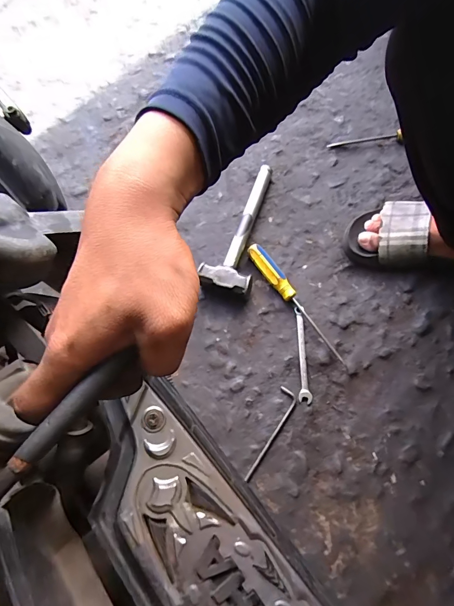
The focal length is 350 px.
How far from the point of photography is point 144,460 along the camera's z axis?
0.919 feet

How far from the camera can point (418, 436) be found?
0.520m

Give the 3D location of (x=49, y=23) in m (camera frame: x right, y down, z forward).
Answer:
(-0.453, -0.714, 0.917)

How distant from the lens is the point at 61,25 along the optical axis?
91.0 centimetres

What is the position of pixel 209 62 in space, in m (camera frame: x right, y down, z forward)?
(-0.010, -0.142, 0.209)

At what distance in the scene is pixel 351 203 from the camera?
657 millimetres

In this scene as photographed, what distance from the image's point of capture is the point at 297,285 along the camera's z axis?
2.023 ft

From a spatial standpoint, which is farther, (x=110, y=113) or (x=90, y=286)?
(x=110, y=113)

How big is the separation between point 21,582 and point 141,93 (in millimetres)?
883

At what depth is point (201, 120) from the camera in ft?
0.656

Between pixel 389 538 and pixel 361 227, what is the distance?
48.4 cm

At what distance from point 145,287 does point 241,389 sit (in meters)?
0.430

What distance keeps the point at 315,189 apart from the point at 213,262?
0.795 ft

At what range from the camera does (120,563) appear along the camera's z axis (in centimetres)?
26.3

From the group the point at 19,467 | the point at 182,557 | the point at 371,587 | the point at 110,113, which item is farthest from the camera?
the point at 110,113

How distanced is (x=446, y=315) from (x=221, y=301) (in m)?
0.379

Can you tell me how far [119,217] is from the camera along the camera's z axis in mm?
176

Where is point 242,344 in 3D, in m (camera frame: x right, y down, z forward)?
(0.026, 0.071, 0.591)

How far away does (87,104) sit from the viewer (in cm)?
79.0

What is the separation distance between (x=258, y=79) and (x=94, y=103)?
2.348ft

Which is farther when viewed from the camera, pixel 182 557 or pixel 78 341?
pixel 182 557

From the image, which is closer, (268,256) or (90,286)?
(90,286)

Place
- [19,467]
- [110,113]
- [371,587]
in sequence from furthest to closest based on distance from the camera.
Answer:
[110,113] > [371,587] > [19,467]
